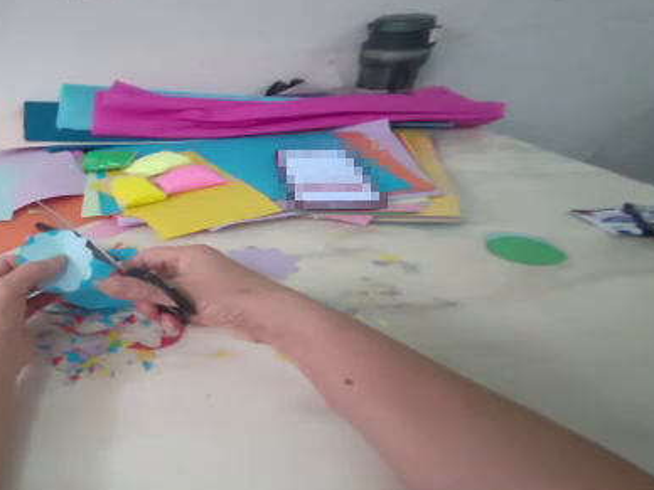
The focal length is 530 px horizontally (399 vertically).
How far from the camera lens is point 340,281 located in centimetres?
46.8

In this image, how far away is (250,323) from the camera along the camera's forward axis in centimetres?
31.9

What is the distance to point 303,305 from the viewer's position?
31.4 centimetres

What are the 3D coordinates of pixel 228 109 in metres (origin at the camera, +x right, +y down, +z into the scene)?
(-0.119, -0.241, 0.727)

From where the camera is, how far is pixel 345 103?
794 mm

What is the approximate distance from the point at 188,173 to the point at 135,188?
0.234 ft

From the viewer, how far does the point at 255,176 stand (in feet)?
1.967

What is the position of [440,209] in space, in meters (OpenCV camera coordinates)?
(0.092, -0.043, 0.581)

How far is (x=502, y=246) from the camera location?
0.552 metres

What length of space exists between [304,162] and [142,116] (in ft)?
0.745

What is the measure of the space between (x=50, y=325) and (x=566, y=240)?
0.438m

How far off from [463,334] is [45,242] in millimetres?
289

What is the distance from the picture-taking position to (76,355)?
33.2 centimetres

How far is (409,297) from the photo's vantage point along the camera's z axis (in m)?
0.462

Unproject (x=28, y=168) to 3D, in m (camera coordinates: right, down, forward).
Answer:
(-0.331, -0.126, 0.564)

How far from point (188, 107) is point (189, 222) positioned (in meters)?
0.293

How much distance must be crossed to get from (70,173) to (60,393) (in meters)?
0.375

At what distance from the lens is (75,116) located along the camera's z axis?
65.7 cm
